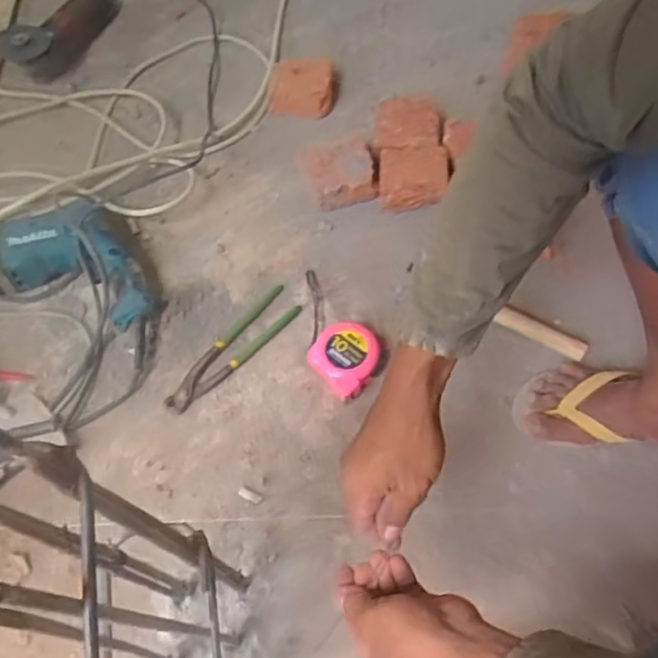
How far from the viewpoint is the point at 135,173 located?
94.8cm

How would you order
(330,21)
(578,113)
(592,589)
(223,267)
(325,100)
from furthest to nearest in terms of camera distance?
(330,21), (325,100), (223,267), (592,589), (578,113)

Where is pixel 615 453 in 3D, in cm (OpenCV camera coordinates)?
(35.2, 15.3, 77.2)

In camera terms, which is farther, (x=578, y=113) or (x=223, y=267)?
(x=223, y=267)

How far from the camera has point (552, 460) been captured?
774mm

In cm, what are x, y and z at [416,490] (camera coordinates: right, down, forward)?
(6.4, 11.8, 46.2)

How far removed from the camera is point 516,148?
39.4 centimetres

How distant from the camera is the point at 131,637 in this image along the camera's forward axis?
67.1 cm

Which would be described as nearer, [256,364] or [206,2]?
[256,364]

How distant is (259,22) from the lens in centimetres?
118.7

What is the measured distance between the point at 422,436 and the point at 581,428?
1.243 ft

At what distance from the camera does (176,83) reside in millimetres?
1092

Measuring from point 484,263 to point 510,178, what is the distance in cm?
6.1

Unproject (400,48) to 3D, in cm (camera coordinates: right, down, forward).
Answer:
(13.1, -51.2, 114.4)

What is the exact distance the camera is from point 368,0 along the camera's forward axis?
122.7cm

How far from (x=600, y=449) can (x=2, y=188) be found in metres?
0.916

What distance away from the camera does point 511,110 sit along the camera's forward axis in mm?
396

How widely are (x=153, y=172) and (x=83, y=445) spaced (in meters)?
0.426

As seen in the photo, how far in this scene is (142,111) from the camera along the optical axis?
3.431ft

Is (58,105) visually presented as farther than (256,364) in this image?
Yes

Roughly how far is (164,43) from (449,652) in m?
1.093

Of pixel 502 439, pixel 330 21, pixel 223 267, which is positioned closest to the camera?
pixel 502 439

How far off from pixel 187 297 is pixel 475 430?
429mm
